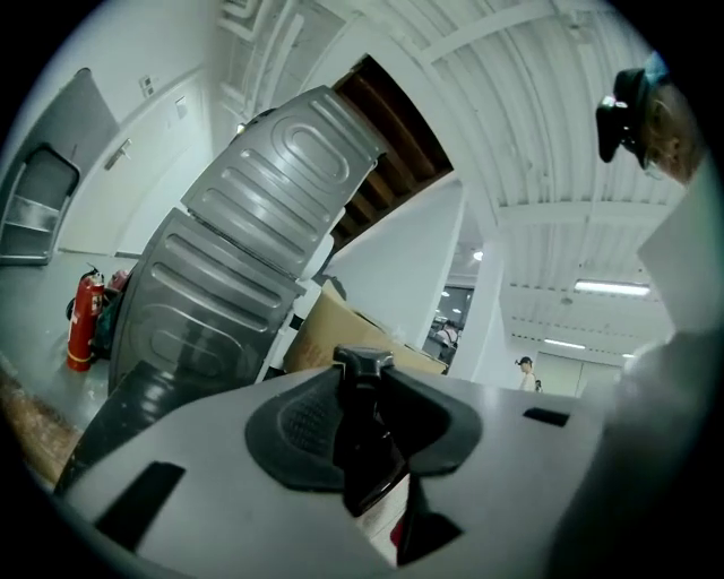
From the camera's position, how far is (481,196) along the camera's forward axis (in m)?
1.33

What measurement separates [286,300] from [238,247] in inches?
9.38

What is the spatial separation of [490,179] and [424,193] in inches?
28.01

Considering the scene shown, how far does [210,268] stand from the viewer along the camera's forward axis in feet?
1.36

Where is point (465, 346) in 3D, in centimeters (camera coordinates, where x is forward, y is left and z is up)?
(147.4, -104.9, -62.0)

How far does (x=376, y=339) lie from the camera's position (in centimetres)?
52.4

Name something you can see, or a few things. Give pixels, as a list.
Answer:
- dark soap dispenser (364, 446)

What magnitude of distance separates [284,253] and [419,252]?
3.670 feet

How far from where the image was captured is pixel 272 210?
506 mm

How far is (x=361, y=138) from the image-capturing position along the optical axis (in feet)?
2.21

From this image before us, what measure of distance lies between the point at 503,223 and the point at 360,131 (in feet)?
5.86

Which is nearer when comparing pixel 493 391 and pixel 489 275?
pixel 493 391

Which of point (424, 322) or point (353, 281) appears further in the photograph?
point (353, 281)

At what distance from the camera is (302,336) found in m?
0.79

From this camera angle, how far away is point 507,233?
173.8cm

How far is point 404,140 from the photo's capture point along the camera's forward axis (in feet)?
4.04

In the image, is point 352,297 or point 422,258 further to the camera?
point 352,297

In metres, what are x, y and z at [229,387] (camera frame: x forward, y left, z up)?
(0.453, 0.450, -0.359)
